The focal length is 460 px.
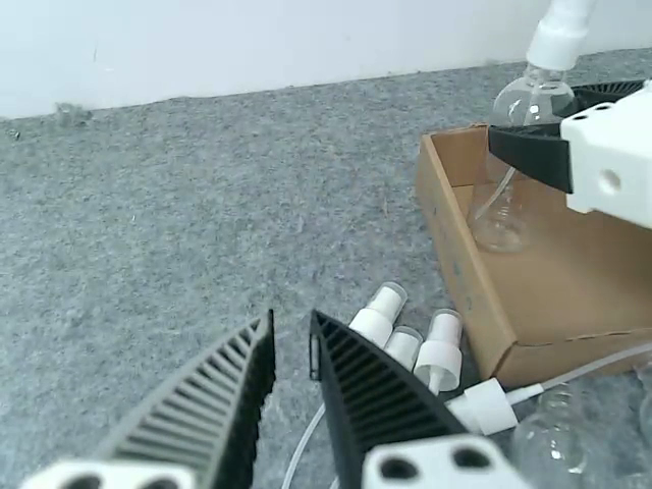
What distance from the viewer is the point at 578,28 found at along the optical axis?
0.24 meters

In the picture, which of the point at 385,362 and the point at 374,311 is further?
the point at 374,311

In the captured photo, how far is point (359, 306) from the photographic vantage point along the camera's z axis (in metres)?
0.32

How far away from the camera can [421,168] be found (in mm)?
357

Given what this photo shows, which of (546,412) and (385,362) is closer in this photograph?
(385,362)

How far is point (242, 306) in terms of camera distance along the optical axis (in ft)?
1.07

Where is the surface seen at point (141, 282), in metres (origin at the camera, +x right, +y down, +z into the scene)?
(-0.137, 0.026, 0.343)

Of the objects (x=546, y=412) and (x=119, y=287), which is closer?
(x=546, y=412)

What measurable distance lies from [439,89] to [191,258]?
303 mm

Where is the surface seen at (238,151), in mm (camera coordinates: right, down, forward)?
(-81, -91, 432)

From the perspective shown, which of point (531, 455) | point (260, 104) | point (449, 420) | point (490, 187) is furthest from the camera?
point (260, 104)

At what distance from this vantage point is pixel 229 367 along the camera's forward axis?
101 millimetres

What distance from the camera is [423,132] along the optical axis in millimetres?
434

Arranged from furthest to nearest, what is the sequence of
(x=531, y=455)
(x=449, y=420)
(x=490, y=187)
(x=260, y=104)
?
(x=260, y=104) → (x=490, y=187) → (x=531, y=455) → (x=449, y=420)

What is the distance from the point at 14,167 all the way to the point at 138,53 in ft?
0.55

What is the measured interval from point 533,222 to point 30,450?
0.36 meters

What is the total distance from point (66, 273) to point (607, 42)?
0.58 m

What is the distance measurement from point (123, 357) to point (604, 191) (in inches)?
11.32

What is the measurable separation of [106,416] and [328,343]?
0.727 ft

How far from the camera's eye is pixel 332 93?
18.77 inches

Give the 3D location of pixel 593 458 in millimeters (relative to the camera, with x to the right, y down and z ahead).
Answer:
(136, 107, 232)

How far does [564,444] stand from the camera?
9.28 inches

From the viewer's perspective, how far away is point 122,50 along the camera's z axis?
47.9 centimetres
